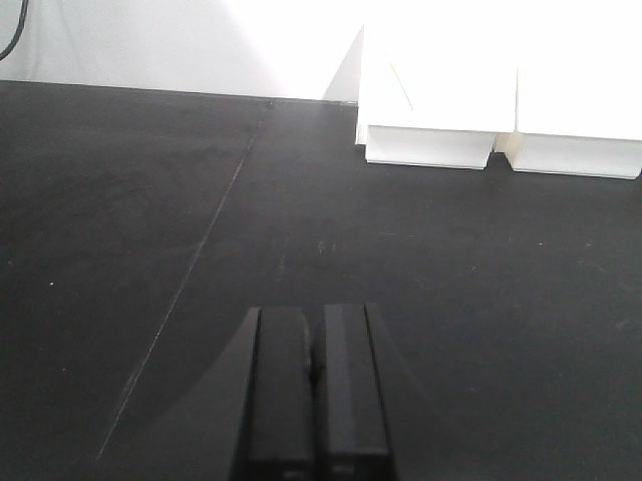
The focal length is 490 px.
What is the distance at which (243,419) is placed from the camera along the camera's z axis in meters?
0.07

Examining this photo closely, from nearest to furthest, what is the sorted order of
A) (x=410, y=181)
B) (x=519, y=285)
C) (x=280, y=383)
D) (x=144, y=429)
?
1. (x=280, y=383)
2. (x=144, y=429)
3. (x=519, y=285)
4. (x=410, y=181)

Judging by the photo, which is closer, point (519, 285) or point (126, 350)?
point (126, 350)

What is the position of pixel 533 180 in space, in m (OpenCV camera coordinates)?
(0.228, -0.038, 0.516)

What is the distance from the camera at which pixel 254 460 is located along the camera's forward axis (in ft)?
0.24

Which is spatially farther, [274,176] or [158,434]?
[274,176]

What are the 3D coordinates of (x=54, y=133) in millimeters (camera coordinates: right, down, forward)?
(-301, -98, 587)

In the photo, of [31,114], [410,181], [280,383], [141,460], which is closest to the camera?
[141,460]

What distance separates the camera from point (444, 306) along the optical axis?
0.35 metres

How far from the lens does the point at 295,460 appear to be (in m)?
0.07

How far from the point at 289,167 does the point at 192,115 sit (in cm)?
19.4

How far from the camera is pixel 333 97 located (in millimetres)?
722

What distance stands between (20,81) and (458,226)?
2.239ft

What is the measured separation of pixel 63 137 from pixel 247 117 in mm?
217

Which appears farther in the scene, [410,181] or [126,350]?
[410,181]

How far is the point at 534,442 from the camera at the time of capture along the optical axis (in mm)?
265

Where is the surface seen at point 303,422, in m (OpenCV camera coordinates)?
(-0.001, 0.033, 0.079)

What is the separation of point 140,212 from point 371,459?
0.41 meters

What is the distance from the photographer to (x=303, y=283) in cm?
37.0

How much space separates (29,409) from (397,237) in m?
0.28

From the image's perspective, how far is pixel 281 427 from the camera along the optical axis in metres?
0.08

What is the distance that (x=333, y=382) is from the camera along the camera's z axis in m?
0.09

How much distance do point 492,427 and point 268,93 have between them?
57.1 centimetres
